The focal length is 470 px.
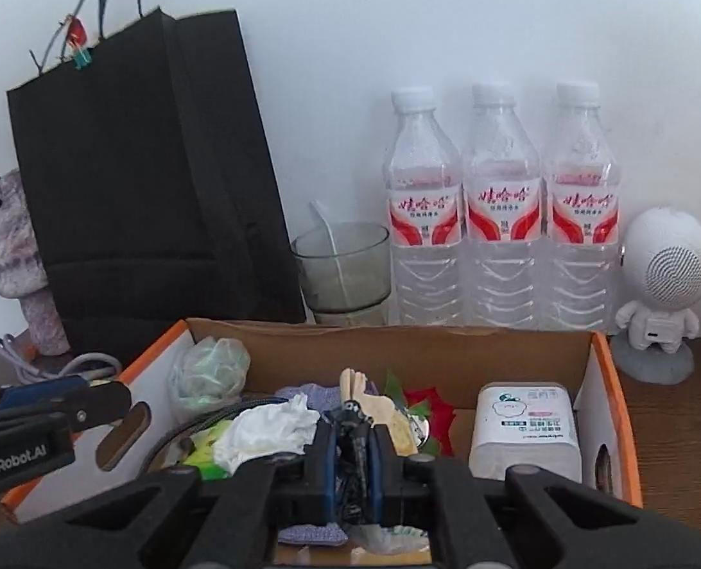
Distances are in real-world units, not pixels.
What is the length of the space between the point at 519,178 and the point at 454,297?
4.41 inches

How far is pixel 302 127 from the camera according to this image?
1.354ft

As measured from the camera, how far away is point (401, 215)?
36.2 centimetres

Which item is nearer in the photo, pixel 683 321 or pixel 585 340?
pixel 585 340

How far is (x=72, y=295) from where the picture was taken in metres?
0.446

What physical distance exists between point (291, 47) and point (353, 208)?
159 millimetres

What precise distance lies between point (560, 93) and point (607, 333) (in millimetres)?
202

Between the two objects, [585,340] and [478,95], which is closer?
[585,340]

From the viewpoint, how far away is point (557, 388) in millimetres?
282

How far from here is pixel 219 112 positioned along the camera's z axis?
1.169 ft

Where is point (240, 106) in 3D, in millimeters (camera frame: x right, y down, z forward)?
(-94, -154, 384)

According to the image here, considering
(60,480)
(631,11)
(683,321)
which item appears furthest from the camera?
(683,321)

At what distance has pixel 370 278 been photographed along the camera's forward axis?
0.386 m

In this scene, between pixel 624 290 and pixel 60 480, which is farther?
pixel 624 290

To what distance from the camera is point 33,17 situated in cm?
42.8

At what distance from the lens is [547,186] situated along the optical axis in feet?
1.086

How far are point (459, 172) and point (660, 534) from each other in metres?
0.321

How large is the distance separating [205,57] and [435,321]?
287mm

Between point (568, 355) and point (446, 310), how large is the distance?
11.9 centimetres

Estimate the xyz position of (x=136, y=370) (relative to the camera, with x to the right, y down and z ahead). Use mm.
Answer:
(-160, 62, 327)

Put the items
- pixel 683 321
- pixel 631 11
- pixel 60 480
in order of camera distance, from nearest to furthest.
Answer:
pixel 60 480
pixel 631 11
pixel 683 321

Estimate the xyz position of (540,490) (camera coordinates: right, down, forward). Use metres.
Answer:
(0.034, 0.036, 0.075)

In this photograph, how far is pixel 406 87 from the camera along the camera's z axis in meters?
0.370
